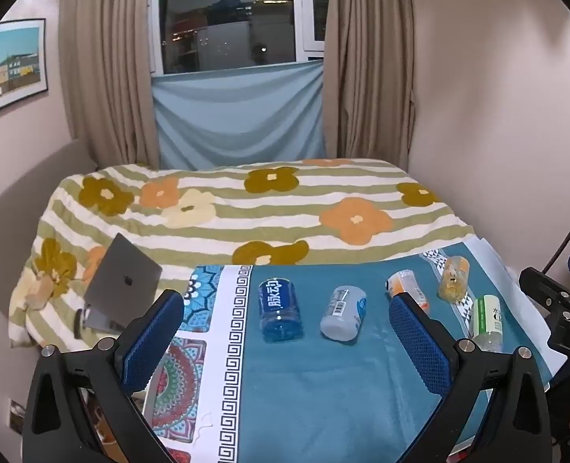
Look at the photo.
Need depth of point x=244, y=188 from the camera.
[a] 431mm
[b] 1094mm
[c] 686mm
b

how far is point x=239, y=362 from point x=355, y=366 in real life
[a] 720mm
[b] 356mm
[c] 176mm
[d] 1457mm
c

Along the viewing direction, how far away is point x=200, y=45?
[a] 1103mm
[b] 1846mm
a

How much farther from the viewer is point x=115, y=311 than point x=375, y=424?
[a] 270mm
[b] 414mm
a

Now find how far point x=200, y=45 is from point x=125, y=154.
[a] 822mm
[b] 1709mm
a

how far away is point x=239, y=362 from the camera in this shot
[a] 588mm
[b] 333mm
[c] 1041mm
b

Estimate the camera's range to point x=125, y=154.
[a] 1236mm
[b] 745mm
a

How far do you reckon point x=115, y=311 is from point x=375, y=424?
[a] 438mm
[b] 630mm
b

